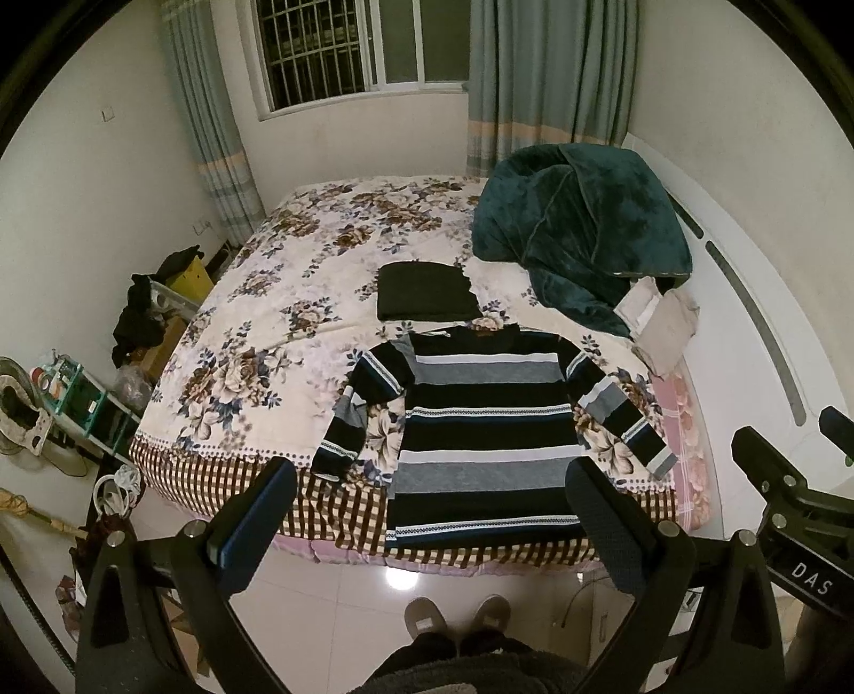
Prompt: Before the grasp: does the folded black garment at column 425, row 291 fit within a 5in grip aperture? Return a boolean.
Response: false

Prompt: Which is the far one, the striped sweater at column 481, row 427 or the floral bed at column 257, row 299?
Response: floral bed

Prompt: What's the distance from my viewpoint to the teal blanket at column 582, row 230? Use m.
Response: 1.011

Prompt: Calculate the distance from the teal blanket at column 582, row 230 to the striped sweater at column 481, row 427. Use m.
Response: 0.781

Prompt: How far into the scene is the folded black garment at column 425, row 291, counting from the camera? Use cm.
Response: 104.4

